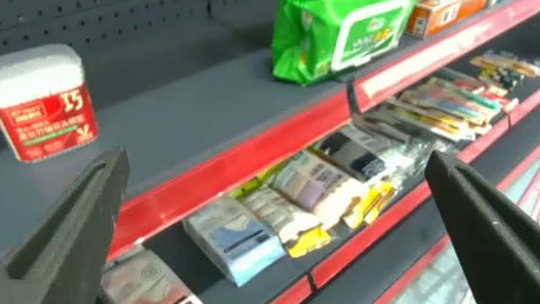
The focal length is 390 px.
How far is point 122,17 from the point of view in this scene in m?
0.579

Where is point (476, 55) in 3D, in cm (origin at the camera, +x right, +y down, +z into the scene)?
(72.7, -33.7, 143.1)

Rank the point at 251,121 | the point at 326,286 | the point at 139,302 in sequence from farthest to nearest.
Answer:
the point at 326,286 → the point at 139,302 → the point at 251,121

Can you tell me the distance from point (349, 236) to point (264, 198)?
199 millimetres

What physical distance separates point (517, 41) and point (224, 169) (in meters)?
1.584

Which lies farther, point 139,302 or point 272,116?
point 139,302

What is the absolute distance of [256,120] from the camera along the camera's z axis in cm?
42.4

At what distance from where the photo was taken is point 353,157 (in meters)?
0.875

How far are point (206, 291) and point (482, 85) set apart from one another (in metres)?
1.079

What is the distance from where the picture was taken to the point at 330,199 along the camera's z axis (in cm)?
82.1

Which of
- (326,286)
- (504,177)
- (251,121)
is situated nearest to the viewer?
(251,121)

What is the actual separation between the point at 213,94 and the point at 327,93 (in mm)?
136

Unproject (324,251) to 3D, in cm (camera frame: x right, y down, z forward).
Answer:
(11.1, 20.6, 79.2)

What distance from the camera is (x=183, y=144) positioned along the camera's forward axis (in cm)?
39.3

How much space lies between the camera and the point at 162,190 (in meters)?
0.353

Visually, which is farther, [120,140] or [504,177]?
[504,177]

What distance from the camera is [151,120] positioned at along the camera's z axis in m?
0.427

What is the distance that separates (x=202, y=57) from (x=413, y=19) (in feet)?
1.038

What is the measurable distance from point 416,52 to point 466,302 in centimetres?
98.4

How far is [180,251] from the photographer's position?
0.779 m

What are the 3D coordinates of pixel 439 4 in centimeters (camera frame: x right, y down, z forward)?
(24.3, -21.3, 58.8)

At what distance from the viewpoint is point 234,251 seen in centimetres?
72.8

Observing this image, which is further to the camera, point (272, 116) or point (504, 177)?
point (504, 177)
